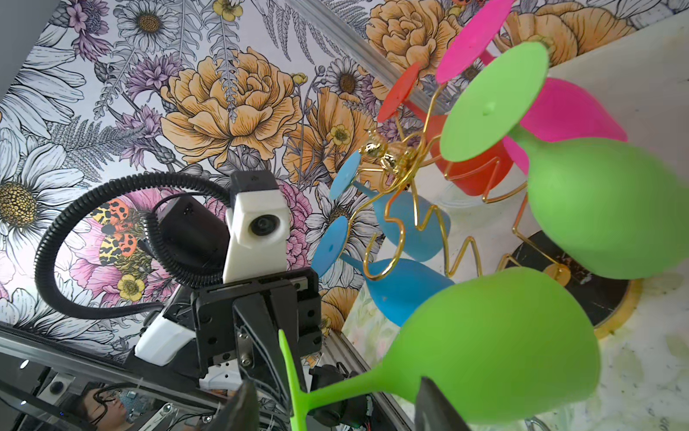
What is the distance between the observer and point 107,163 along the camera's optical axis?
26.98 inches

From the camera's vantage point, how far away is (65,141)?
655 millimetres

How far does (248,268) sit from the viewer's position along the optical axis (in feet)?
0.734

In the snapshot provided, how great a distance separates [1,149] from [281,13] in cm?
71.4

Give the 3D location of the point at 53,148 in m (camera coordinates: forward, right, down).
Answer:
(0.649, -0.662, -0.142)

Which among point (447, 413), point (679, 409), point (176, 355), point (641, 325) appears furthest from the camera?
point (176, 355)

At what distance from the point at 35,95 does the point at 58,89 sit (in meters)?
0.045

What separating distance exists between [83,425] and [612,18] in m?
1.280

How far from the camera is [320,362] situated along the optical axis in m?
0.846

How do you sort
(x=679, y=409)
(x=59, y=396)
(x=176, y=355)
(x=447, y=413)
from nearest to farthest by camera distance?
(x=447, y=413), (x=679, y=409), (x=176, y=355), (x=59, y=396)

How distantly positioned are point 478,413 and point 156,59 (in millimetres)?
895

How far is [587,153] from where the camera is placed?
19.6 centimetres

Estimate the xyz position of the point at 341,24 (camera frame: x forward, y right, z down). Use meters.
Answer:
(0.840, -0.010, -0.499)

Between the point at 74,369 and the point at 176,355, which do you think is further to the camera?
the point at 74,369

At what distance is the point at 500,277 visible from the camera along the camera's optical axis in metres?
0.185

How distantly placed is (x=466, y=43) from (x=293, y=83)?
0.649m

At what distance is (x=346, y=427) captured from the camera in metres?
0.572

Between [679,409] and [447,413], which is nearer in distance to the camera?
[447,413]

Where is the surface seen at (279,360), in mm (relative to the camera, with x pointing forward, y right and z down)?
(177, -41, 85)

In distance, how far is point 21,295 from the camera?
0.637 metres

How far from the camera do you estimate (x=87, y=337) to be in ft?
2.236

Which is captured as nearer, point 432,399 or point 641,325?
point 432,399

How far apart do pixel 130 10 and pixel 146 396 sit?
35.36 inches
